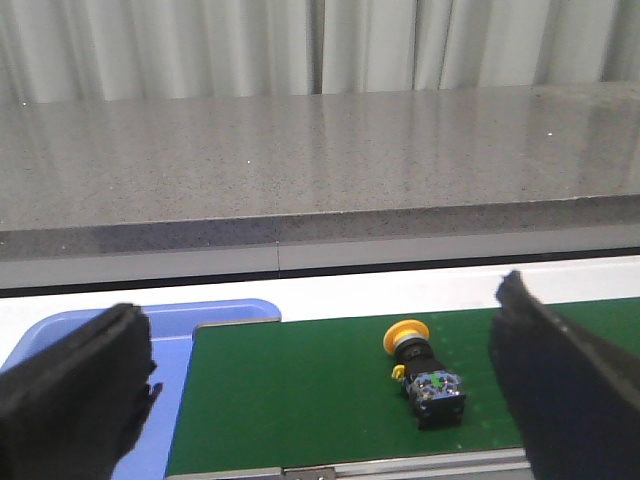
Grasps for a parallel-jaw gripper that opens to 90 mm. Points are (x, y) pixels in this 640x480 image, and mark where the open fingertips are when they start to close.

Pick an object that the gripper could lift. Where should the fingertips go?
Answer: [[386, 375], [448, 365]]

